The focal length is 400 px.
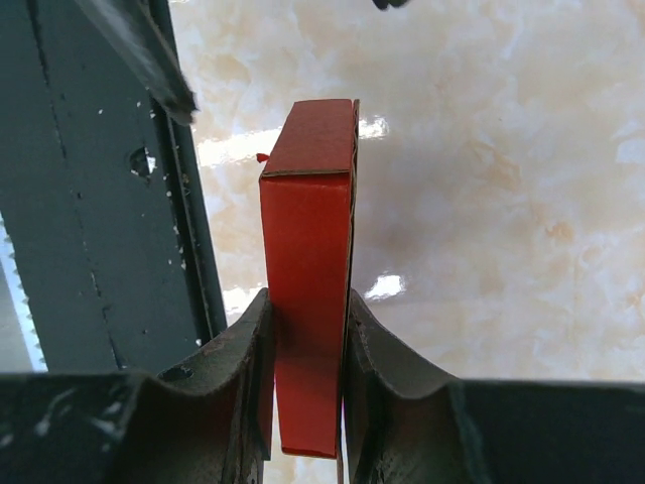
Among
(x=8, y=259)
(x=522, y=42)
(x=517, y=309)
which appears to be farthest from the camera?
(x=8, y=259)

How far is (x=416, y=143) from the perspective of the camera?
22.5 cm

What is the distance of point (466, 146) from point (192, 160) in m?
0.162

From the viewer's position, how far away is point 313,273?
114 mm

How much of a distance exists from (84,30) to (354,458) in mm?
264

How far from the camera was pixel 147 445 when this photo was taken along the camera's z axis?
3.6 cm

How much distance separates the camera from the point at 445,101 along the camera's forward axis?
21.8 centimetres

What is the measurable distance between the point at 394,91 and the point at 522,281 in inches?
5.31

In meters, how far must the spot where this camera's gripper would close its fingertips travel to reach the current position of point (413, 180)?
0.114

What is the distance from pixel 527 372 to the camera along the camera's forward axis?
24.7 centimetres

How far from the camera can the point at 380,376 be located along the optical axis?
73mm

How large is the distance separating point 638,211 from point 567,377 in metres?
0.108

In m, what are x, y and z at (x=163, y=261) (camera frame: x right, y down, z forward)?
(-0.102, 0.011, 0.254)

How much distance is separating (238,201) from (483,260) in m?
0.152

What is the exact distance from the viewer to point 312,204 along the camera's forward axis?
4.02 inches

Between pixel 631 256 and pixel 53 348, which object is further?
pixel 53 348

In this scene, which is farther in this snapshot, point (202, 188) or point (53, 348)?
point (53, 348)

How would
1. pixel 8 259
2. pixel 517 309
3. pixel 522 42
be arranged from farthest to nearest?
pixel 8 259 → pixel 517 309 → pixel 522 42

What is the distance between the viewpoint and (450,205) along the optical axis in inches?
9.05

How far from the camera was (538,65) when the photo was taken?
209mm

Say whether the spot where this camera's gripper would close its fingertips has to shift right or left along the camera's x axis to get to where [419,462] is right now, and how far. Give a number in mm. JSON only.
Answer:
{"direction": "right", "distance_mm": 16}

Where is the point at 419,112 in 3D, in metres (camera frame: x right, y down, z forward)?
(0.055, -0.075, 0.221)

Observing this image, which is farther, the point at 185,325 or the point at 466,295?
the point at 185,325

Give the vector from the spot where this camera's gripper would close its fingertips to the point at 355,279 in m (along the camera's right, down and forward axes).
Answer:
(0.024, 0.001, 0.097)

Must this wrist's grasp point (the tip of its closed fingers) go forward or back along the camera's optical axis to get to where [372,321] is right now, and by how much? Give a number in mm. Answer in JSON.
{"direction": "back", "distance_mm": 38}

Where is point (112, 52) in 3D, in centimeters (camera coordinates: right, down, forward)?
(-12.3, -11.3, 22.9)

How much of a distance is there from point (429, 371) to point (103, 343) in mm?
258
